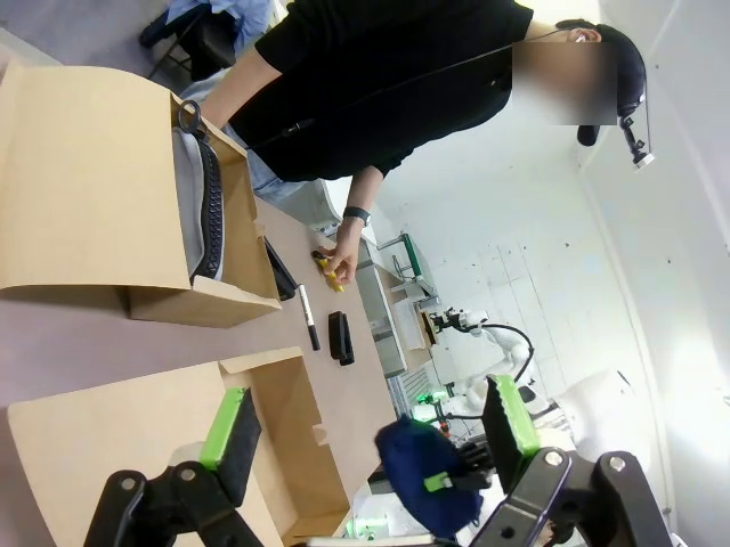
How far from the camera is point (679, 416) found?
93.34 inches

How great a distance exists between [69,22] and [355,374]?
1648mm

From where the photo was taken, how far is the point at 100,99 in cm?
30.9

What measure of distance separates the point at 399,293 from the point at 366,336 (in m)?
1.095

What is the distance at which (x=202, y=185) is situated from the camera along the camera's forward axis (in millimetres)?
414

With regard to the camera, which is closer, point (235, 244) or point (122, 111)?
point (122, 111)

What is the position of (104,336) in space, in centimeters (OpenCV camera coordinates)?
(-23.8, 5.2, 32.5)

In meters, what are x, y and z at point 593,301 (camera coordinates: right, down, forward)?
(1.861, 0.178, 3.012)

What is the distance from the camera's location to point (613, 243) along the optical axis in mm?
2983

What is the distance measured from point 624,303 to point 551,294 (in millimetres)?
652

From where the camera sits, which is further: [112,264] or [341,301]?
[341,301]

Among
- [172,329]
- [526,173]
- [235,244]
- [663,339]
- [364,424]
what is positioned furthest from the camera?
[526,173]

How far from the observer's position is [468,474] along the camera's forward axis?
21.06 inches

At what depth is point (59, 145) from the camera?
271 mm

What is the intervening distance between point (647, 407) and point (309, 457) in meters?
3.348

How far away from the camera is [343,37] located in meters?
0.620

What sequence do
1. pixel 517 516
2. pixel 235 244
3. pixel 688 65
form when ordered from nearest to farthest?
pixel 517 516, pixel 235 244, pixel 688 65

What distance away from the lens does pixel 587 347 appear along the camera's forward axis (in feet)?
9.717

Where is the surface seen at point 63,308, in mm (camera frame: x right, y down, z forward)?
(-257, 24, 287)

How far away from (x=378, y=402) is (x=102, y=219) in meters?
0.856

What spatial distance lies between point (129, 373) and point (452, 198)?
336.2 centimetres

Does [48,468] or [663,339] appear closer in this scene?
[48,468]

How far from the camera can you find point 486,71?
677 millimetres
